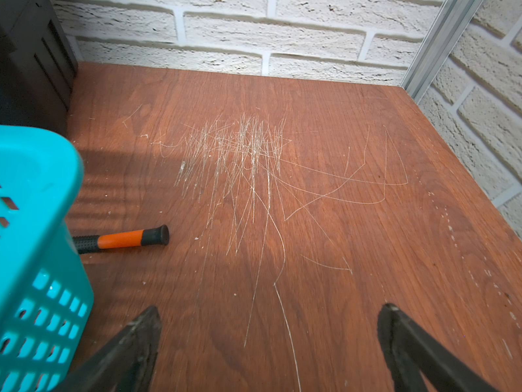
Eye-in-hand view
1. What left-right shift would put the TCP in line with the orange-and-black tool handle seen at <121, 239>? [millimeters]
117 mm left.
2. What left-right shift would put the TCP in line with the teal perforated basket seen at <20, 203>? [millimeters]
108 mm left.
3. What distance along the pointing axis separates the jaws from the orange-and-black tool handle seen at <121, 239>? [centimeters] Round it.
~7 cm.
